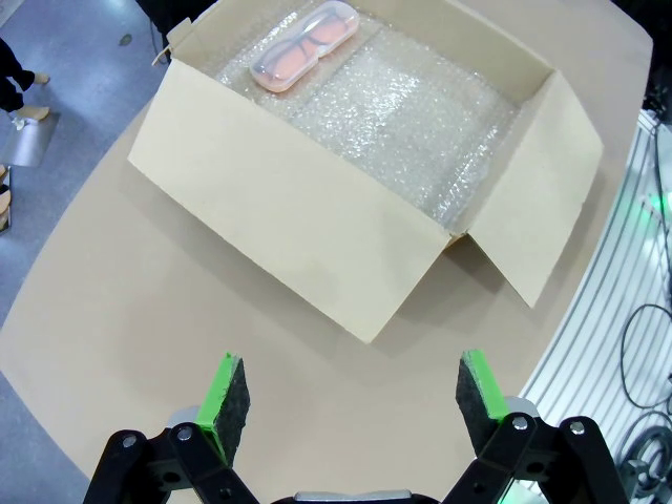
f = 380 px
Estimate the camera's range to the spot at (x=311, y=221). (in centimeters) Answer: 34.2 centimeters
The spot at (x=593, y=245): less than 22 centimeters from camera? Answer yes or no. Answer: no
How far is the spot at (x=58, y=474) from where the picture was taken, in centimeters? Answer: 115.4 centimeters
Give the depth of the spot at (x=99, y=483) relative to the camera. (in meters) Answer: 0.068 meters
